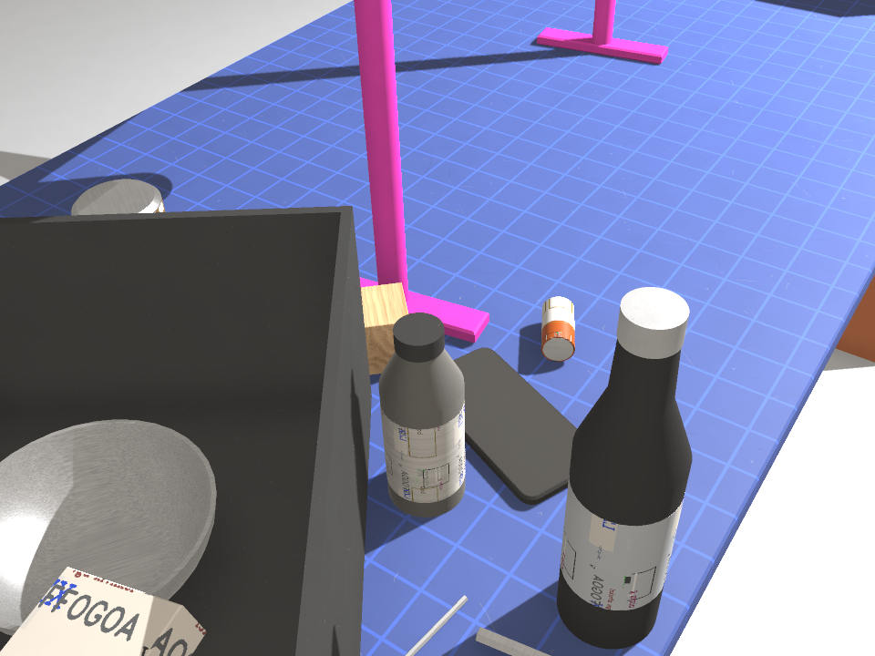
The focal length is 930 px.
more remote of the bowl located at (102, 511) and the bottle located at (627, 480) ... the bowl
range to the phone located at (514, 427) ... 0.661 m
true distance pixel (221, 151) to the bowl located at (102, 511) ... 0.490 m
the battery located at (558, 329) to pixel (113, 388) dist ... 0.336 m
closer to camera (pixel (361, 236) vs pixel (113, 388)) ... pixel (113, 388)
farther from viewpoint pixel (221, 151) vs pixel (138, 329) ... pixel (221, 151)
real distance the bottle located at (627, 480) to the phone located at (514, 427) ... 0.219 m
